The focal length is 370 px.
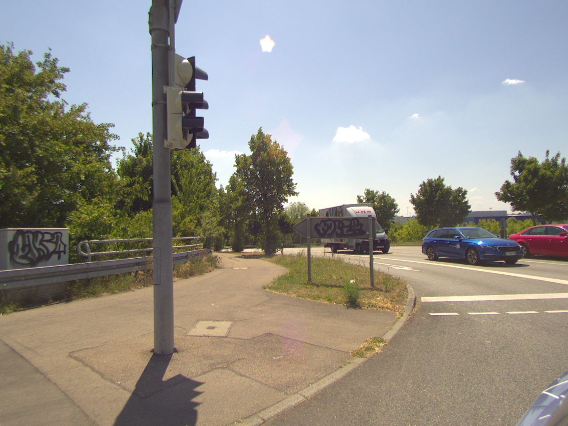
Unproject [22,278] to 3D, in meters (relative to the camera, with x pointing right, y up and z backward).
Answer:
(-4.55, -1.10, -6.10)

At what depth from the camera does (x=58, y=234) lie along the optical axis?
22.9 feet

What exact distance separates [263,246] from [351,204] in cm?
672

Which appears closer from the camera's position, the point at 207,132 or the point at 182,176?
the point at 207,132

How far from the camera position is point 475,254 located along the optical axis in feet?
47.8

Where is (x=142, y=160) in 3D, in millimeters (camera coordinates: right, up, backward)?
(-7295, 2602, -18338)

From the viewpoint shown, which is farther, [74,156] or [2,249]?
[74,156]

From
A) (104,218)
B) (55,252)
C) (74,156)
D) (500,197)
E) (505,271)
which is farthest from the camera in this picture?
(500,197)

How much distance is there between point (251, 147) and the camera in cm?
2541

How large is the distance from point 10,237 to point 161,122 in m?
4.41

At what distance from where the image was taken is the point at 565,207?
1636 inches

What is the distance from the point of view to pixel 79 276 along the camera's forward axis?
7008 millimetres

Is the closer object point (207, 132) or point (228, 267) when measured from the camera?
point (207, 132)

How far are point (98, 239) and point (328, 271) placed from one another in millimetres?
5567

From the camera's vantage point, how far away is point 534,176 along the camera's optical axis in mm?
34402

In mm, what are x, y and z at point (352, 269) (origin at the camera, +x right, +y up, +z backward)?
(1924, -1545, -10623)

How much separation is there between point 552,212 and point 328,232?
4404cm

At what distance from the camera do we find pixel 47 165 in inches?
336

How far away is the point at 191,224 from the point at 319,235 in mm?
7459

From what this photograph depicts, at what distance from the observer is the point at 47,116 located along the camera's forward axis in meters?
9.37

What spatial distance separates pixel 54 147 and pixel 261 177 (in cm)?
1941

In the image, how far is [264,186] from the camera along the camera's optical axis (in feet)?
83.3

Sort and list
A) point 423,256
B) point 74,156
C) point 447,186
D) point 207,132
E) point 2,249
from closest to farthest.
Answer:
point 207,132 → point 2,249 → point 74,156 → point 423,256 → point 447,186
